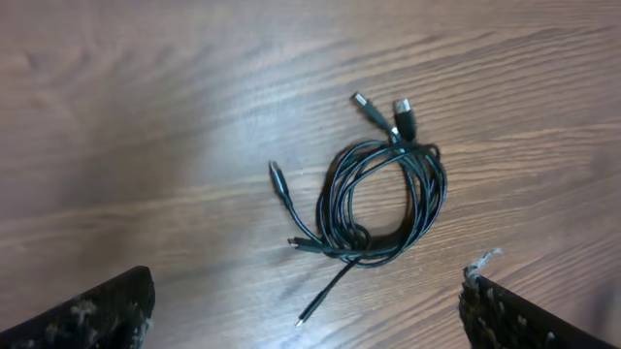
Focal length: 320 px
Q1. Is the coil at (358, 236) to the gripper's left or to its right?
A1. right

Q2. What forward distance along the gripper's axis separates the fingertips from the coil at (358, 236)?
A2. ~7.3 inches

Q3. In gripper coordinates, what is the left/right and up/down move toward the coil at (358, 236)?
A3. right: 1.9 inches and down: 4.8 inches

